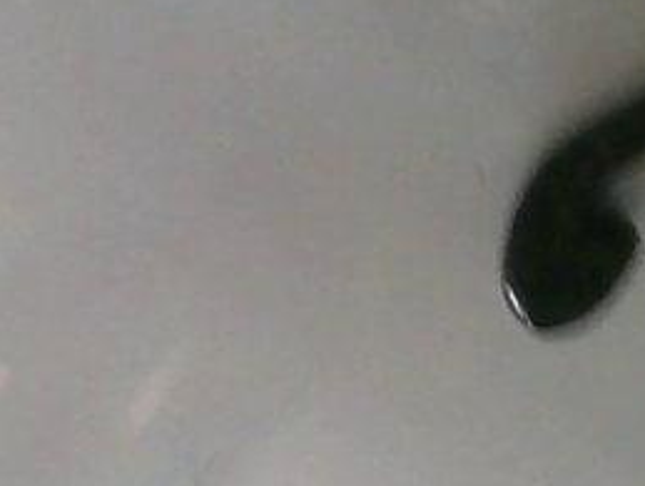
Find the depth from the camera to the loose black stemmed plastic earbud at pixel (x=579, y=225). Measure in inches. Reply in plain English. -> From where the picture was taken, the loose black stemmed plastic earbud at pixel (x=579, y=225) is about 4 inches away.
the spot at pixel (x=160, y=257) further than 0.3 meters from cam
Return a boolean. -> false
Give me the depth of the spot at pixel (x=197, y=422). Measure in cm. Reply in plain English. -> The z-distance from the camera to the spot at pixel (x=197, y=422) is 17 centimeters.
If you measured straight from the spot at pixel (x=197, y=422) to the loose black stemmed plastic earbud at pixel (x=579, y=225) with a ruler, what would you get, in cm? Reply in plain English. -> The real-world distance between the spot at pixel (x=197, y=422) and the loose black stemmed plastic earbud at pixel (x=579, y=225) is approximately 9 centimeters.
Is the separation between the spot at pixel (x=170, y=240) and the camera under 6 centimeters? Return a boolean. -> false
